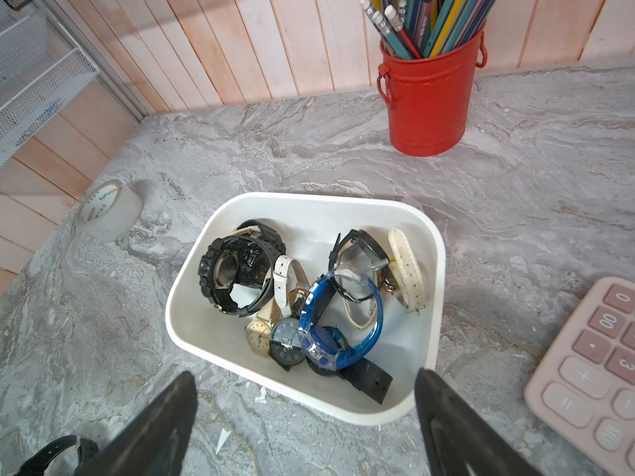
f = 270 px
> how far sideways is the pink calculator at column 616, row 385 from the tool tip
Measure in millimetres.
201 mm right
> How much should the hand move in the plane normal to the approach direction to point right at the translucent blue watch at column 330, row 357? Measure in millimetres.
17 mm right / 95 mm down
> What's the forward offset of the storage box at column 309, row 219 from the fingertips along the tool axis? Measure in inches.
roughly 8.4 in
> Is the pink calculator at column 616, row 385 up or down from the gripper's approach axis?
down
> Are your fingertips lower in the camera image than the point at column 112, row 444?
no
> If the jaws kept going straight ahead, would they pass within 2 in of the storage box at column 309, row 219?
yes
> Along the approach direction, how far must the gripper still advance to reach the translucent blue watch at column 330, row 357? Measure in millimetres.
roughly 92 mm
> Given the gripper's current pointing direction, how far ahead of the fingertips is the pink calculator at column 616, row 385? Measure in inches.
roughly 2.1 in
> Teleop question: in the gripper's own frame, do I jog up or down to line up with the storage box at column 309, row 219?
down
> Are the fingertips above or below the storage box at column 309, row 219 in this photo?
below
